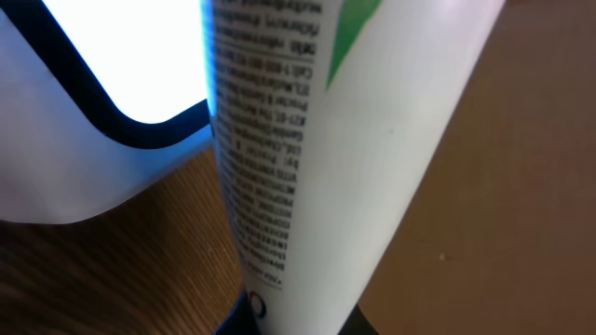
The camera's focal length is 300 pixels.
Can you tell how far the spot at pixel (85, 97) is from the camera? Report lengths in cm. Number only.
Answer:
6.5
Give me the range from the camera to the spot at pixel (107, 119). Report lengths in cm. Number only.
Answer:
6.9
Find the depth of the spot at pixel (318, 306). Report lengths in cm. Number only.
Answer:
6.6
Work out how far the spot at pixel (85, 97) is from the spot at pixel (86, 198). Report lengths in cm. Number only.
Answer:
2.5
